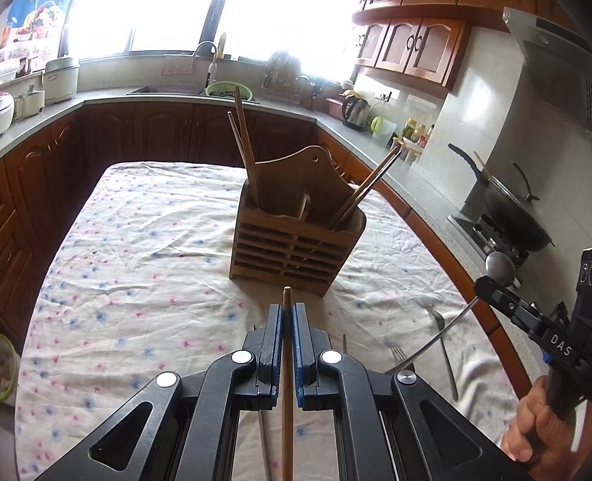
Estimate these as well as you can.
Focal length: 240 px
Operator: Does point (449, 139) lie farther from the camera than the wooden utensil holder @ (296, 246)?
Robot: yes
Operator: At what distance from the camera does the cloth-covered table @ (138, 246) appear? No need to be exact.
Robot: roughly 310 millimeters
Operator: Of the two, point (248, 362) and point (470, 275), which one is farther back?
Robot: point (470, 275)
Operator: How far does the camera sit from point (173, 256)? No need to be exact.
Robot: roughly 319 millimeters
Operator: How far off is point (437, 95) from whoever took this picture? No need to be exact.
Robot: roughly 1036 millimeters
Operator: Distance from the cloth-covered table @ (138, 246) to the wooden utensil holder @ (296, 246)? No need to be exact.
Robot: roughly 235 millimeters
